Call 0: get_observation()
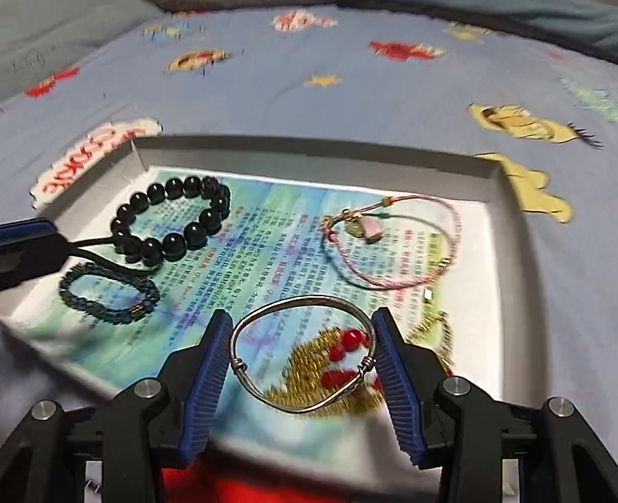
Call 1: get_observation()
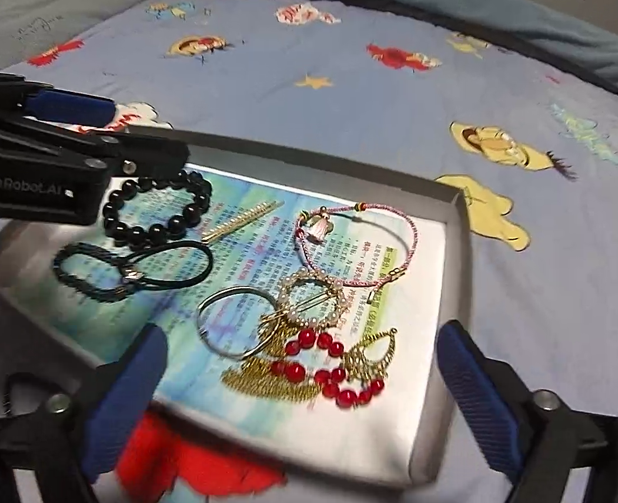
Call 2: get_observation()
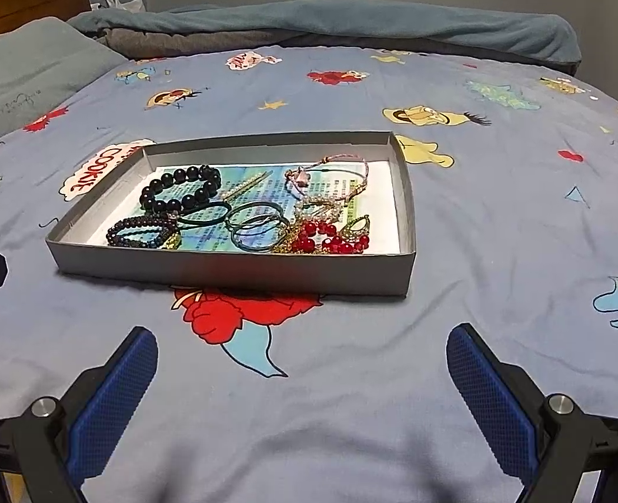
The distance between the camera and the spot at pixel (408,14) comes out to 919mm.
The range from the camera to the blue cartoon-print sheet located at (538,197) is 307mm.
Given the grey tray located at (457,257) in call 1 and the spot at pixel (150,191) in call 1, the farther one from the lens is the spot at pixel (150,191) in call 1.
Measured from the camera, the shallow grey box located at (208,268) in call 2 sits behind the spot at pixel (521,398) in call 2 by 163mm.
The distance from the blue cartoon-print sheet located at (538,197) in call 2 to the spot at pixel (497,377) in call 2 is 303mm.
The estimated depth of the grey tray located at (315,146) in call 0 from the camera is 238mm.
